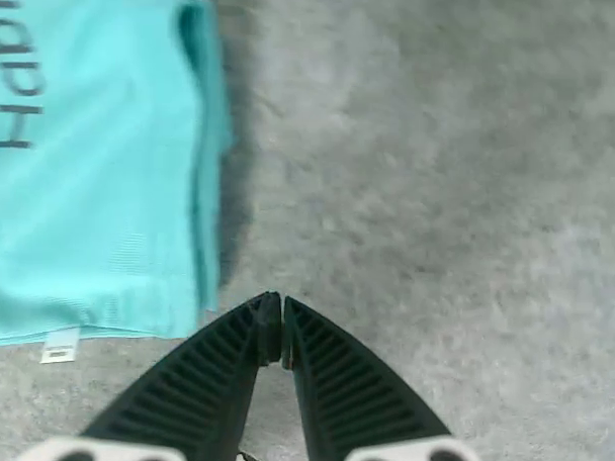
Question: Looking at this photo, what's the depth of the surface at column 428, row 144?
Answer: approx. 19.0 centimeters

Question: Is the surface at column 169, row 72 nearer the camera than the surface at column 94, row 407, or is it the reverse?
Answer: the surface at column 169, row 72

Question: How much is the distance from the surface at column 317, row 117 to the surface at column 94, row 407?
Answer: approx. 20.9 centimeters

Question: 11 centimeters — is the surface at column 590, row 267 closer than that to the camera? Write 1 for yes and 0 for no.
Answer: 0

